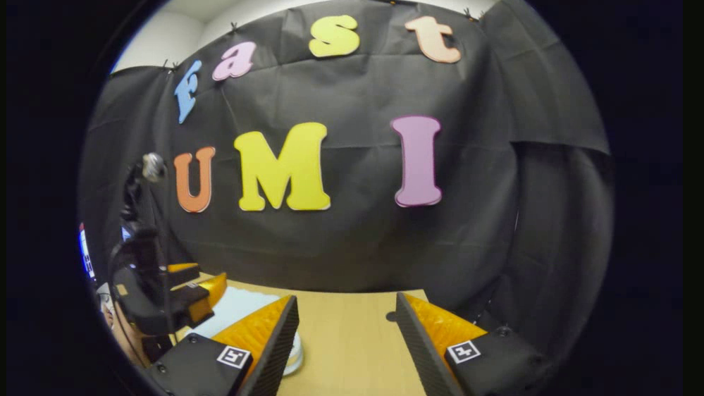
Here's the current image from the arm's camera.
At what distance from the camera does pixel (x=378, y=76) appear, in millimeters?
685 millimeters
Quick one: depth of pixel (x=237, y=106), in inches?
30.0 inches
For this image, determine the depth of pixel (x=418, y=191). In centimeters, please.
72.2 centimeters
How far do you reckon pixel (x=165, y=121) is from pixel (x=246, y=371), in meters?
1.347 meters
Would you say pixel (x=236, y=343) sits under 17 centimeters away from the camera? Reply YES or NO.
YES
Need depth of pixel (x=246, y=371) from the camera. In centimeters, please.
5.7 centimeters
